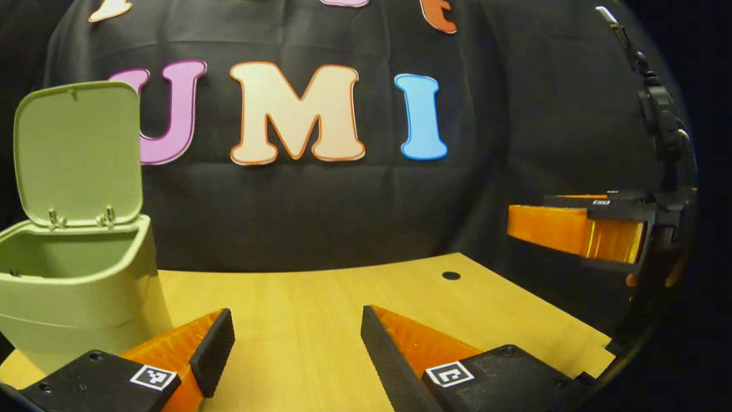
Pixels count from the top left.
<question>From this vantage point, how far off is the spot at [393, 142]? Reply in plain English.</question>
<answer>Somewhere near 27.5 in.</answer>
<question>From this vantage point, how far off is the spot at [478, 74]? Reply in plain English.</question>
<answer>Somewhere near 29.3 in.</answer>
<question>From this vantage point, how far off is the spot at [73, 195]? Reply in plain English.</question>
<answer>Somewhere near 6.9 in.</answer>
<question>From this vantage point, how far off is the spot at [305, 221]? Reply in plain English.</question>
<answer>Somewhere near 26.4 in.</answer>
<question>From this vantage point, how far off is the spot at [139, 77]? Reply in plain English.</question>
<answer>Somewhere near 16.3 in.</answer>
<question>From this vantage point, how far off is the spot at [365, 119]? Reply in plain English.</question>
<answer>Somewhere near 26.1 in.</answer>
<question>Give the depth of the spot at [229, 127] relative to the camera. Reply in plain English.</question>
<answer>Roughly 21.5 in from the viewpoint.</answer>
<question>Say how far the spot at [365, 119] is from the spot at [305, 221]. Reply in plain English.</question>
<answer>Approximately 13.3 in.</answer>
